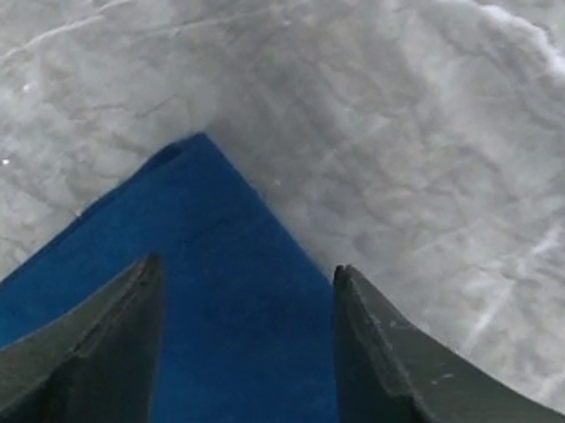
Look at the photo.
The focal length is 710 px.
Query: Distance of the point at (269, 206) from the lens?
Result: 7.2 in
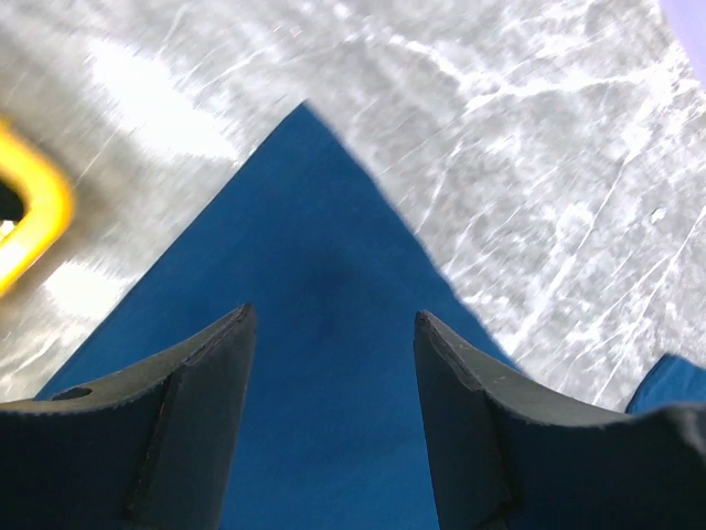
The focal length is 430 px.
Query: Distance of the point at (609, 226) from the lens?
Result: 13.0 in
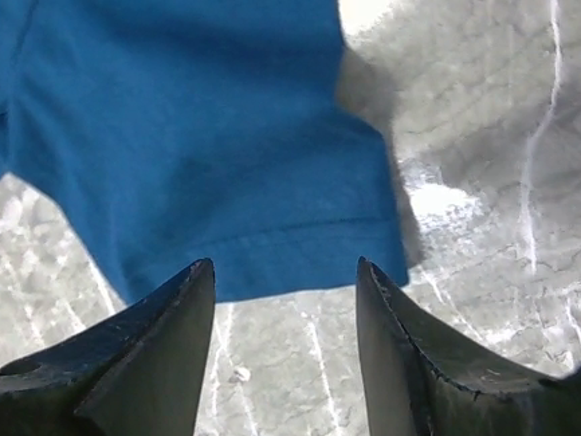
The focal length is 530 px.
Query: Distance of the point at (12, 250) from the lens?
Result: 12.4 in
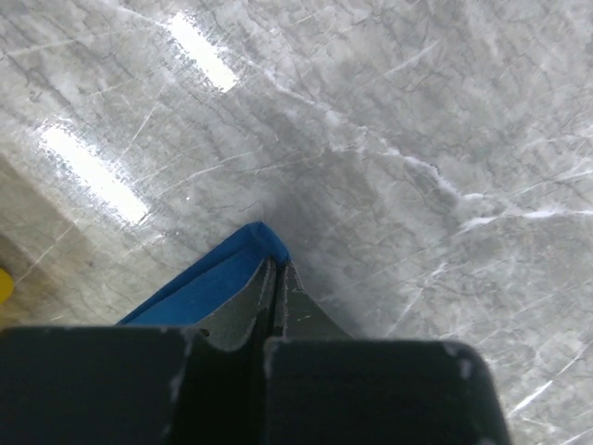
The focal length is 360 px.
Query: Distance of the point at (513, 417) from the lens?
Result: 9.9 in
